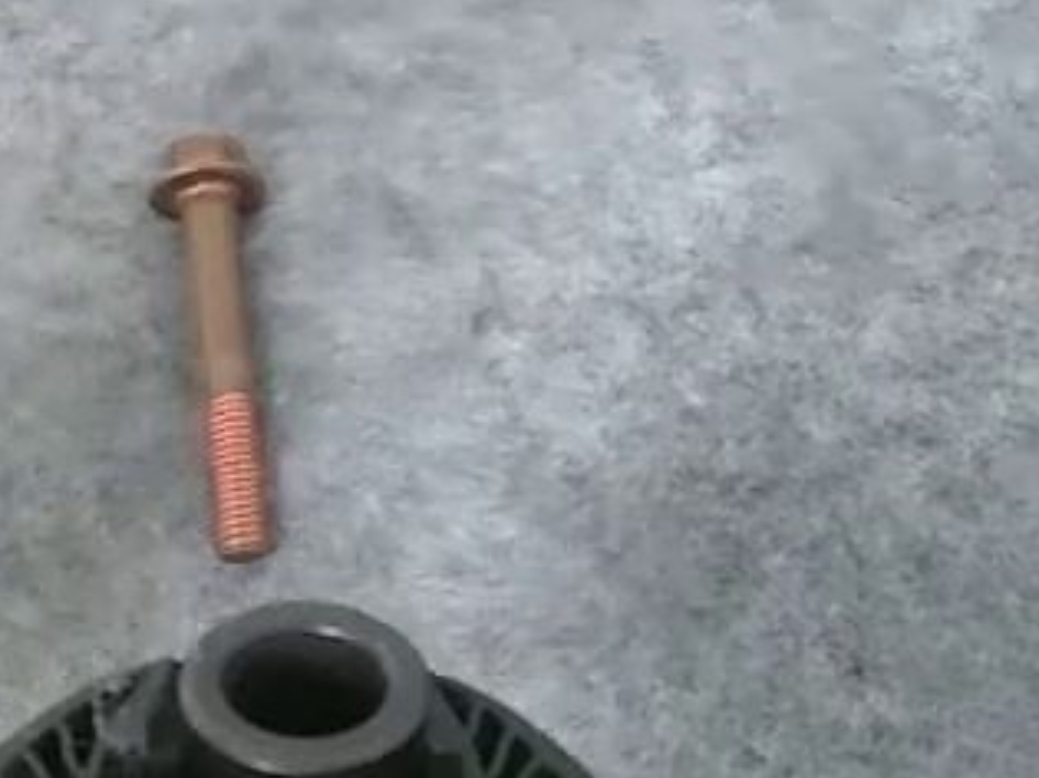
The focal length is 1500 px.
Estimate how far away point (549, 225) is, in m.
0.250
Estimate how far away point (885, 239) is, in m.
0.236
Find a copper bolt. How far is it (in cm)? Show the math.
Position in the image: (206, 186)
Opposite edges: (204, 136), (216, 551)
Span in pixels = sqrt((216 - 204)^2 + (551 - 136)^2) = 415 px
Actual span ≈ 7.1 cm
Depth = focal length * actual span / span in pixels = 1500 * 7.1 / 415 = 25.7 cm
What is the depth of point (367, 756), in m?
0.112
